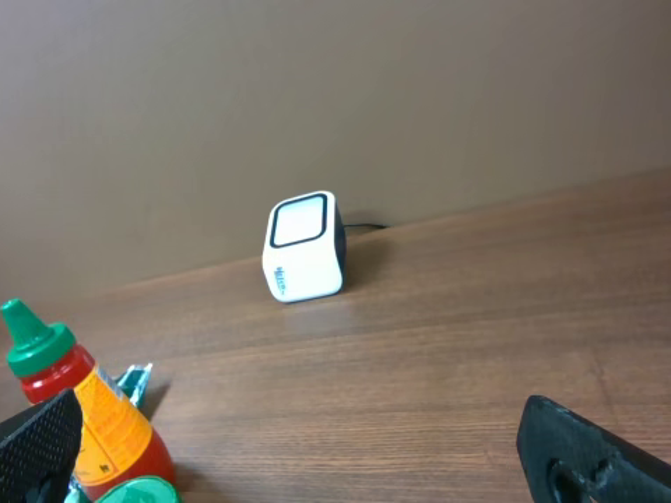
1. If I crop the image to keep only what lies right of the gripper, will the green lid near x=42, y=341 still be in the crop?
No
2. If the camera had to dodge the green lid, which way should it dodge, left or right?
Right
